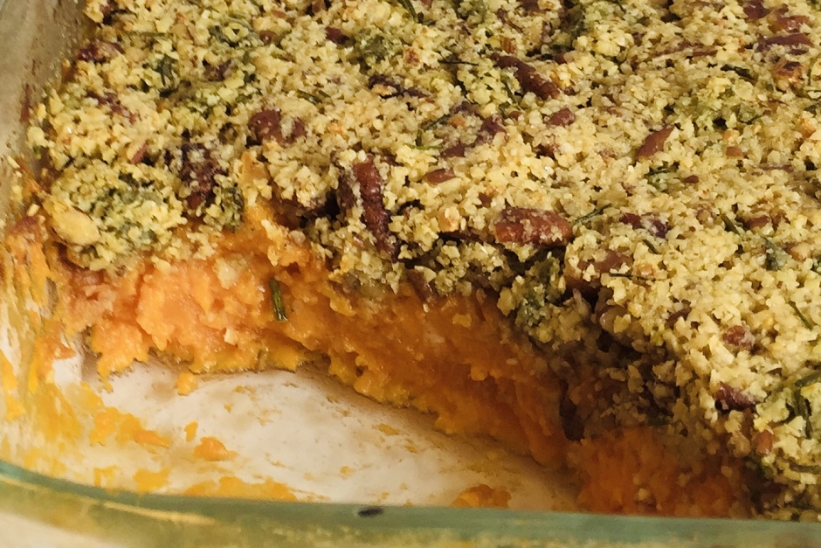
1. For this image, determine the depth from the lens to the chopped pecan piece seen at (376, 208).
29.4 centimeters
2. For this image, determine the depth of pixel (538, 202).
29.0 centimeters
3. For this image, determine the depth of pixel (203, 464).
30.5 centimeters
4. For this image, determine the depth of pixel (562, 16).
31.7 centimeters
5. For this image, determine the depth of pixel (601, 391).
29.1 centimeters
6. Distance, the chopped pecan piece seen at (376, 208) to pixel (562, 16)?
5.0 centimeters
